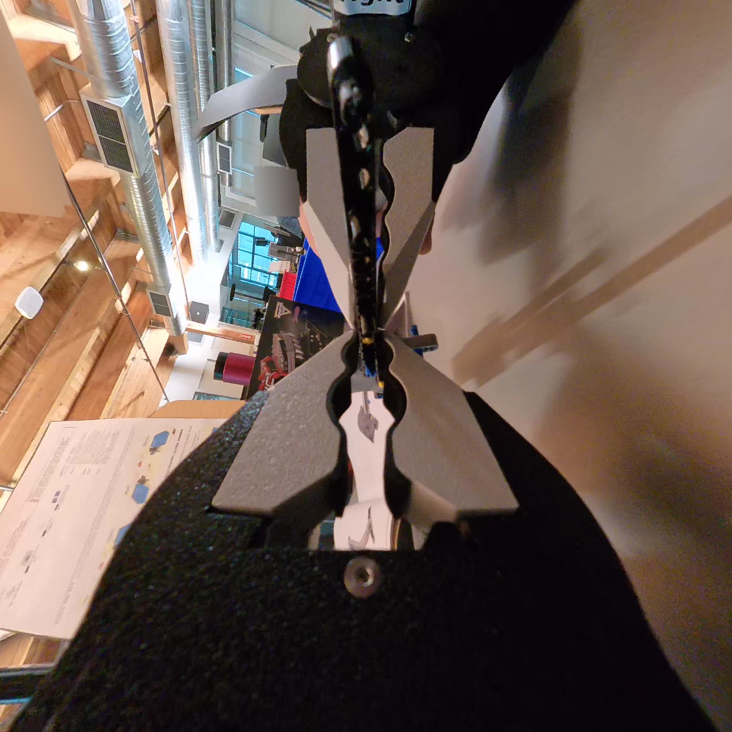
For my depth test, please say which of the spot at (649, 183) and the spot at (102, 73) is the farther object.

The spot at (102, 73)

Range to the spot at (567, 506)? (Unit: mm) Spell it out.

Sixty-five millimetres

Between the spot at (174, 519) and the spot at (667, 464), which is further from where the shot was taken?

The spot at (667, 464)

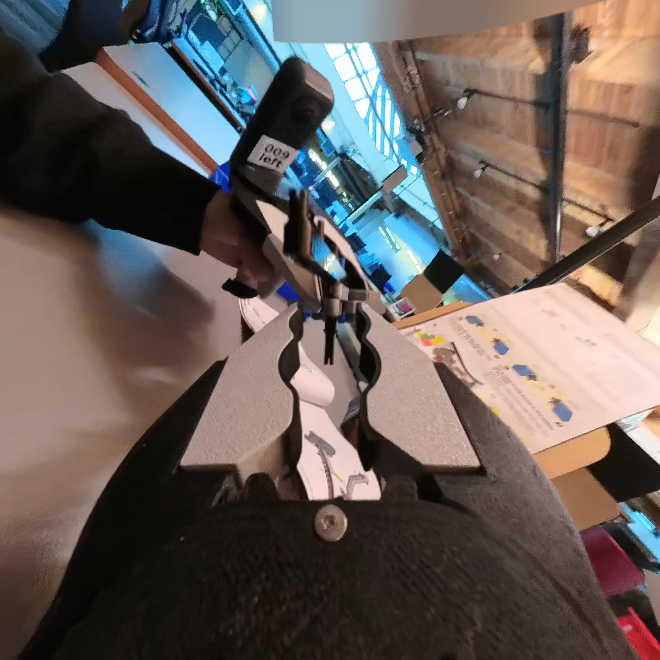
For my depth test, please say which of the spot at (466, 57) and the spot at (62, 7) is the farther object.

The spot at (466, 57)

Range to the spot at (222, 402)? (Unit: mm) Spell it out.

Seventy-eight millimetres

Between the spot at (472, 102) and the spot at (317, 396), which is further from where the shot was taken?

The spot at (472, 102)

